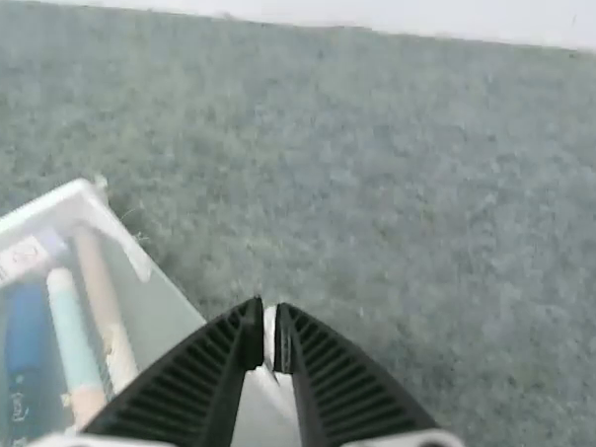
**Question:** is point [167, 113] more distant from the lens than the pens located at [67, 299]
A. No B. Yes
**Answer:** B

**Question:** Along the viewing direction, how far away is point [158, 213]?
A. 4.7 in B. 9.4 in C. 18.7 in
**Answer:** B

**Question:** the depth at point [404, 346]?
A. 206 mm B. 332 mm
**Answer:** A

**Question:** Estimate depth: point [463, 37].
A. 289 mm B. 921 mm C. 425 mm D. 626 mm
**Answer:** C

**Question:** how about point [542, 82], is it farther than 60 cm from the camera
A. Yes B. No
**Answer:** B

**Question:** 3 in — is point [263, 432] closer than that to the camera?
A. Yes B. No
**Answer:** B

